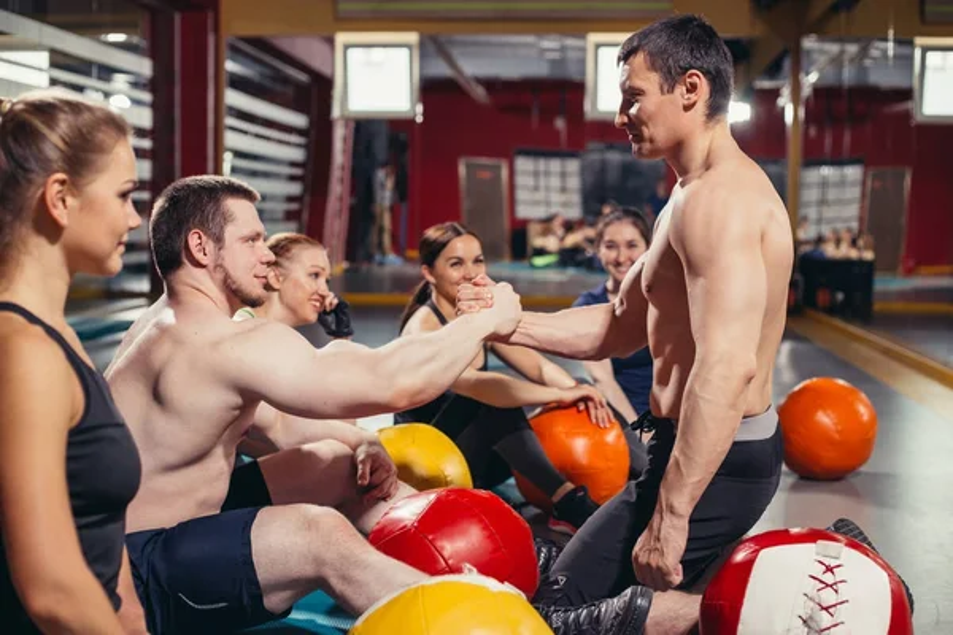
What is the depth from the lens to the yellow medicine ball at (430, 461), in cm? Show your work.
Edge pixels: (377, 432), (472, 487)
True size parallel to the image plane ≈ 39.5 cm
Apparent size = √((472 - 377)² + (487 - 432)²) = 110 px
Focal length ≈ 1160 px
Depth = focal length × true size / apparent size = 1160 × 39.5 / 110 = 416.5 cm
